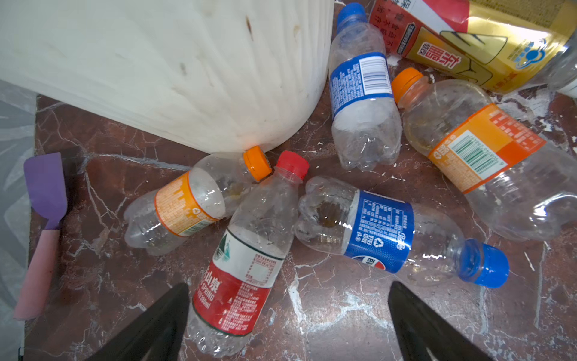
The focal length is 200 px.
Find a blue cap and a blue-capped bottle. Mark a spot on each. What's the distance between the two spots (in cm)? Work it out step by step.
Blue cap: at (483, 263), depth ≈ 14.8 cm
Blue-capped bottle: at (401, 237), depth ≈ 14.9 cm
Gap in the image plane ≈ 6.3 cm
Depth gap = 14.9 - 14.8 = 0.1 cm
Distance = sqrt(gap in the image plane^2 + depth gap^2) = sqrt(6.3^2 + 0.1^2) = 6.3 cm
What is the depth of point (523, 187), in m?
0.138
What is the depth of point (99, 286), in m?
0.266
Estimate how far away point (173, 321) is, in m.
0.084
